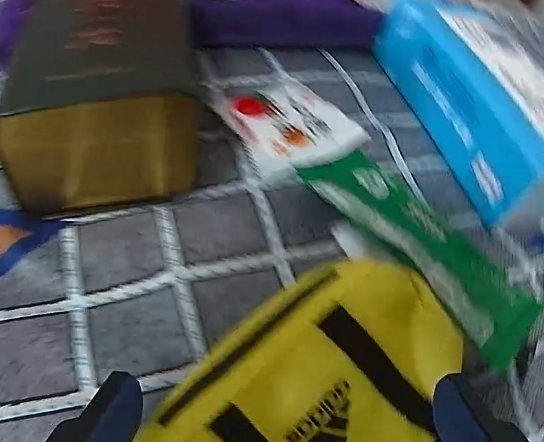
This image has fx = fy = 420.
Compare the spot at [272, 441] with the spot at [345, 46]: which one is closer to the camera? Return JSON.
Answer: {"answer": "spot at [272, 441]"}
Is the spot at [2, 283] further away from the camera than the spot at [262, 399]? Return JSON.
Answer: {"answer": true}
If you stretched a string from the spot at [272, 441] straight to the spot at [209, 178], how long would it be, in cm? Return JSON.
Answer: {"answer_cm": 12.0}
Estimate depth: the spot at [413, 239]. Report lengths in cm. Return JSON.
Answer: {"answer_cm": 17.1}
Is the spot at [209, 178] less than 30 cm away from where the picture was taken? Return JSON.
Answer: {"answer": true}
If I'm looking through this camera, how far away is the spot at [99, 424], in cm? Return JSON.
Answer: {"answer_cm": 7.9}
